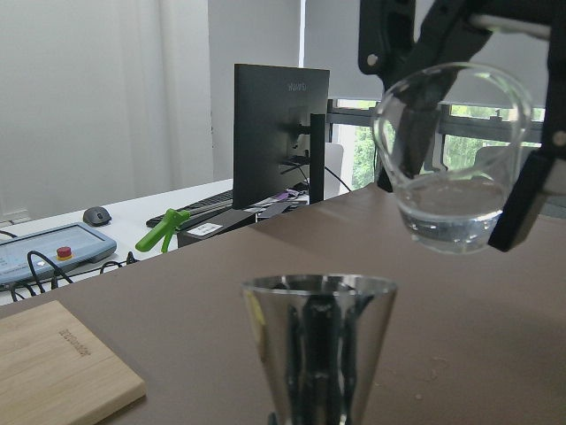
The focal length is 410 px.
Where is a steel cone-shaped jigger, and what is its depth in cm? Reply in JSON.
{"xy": [319, 325], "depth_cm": 13.7}
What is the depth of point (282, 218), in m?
0.98
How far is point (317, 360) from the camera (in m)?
0.14
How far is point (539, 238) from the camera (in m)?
0.89
